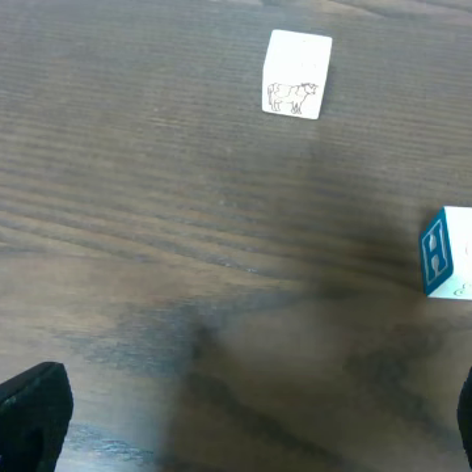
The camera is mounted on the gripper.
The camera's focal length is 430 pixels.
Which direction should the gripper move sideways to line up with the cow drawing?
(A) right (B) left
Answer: A
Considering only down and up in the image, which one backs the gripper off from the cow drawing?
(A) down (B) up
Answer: A
